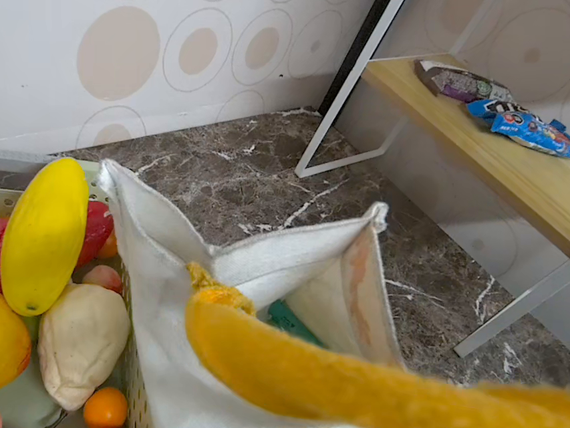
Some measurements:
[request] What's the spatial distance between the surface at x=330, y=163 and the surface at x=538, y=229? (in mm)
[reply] 301 millimetres
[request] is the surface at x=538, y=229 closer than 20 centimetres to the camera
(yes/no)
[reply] No
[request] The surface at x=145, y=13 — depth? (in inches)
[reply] 19.1 inches
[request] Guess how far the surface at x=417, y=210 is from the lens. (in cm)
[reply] 70.9 centimetres
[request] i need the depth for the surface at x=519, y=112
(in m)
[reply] 0.540 metres
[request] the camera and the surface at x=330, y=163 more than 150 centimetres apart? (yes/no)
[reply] No
